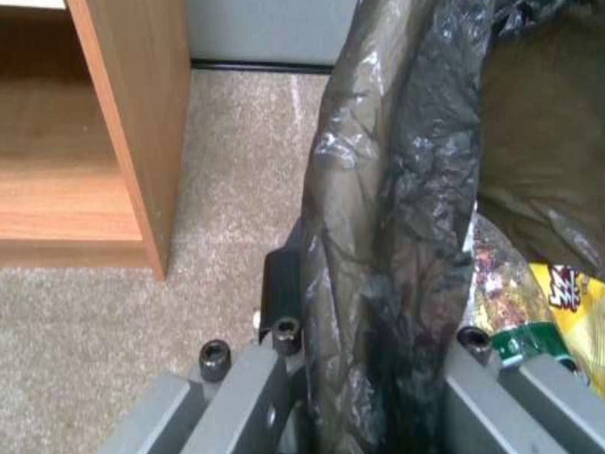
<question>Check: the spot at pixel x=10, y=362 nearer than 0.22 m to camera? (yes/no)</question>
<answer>no</answer>
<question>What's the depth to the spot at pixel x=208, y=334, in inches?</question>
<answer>18.6 in, roughly.</answer>
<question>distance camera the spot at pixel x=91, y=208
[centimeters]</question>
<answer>Estimated at 44.7 cm.</answer>
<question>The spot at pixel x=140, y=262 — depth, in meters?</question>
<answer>It's roughly 0.491 m from the lens.</answer>
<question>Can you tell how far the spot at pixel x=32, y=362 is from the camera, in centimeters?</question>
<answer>42.8 cm or so.</answer>
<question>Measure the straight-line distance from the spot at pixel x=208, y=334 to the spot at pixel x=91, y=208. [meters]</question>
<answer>Roughly 0.188 m.</answer>
